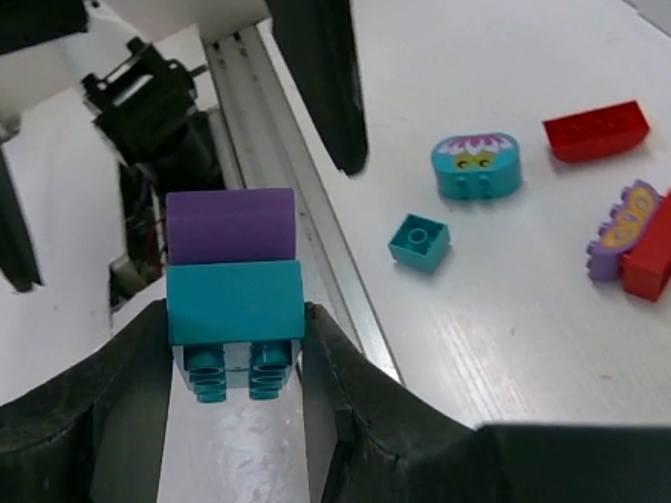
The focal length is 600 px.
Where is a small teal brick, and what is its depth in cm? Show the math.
Position in the image: (419, 240)
Endpoints: (395, 232), (446, 254)
Size in the image = sqrt((446 - 395)^2 + (254 - 232)^2) = 56 px
Real size ≈ 3.9 cm
Depth = focal length * real size / size in the image = 600 * 3.9 / 56 = 41.8 cm
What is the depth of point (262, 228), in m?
0.15
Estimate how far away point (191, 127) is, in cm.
53.7
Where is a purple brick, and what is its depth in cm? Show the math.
Position in the image: (231, 225)
Endpoints: (165, 229), (295, 223)
Size in the image = sqrt((295 - 165)^2 + (229 - 223)^2) = 130 px
Real size ≈ 3.2 cm
Depth = focal length * real size / size in the image = 600 * 3.2 / 130 = 14.8 cm
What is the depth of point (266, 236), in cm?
14.8
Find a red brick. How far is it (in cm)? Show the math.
Position in the image: (596, 130)
Endpoints: (593, 110), (604, 158)
Size in the image = sqrt((604 - 593)^2 + (158 - 110)^2) = 49 px
Real size ≈ 3.6 cm
Depth = focal length * real size / size in the image = 600 * 3.6 / 49 = 44.1 cm
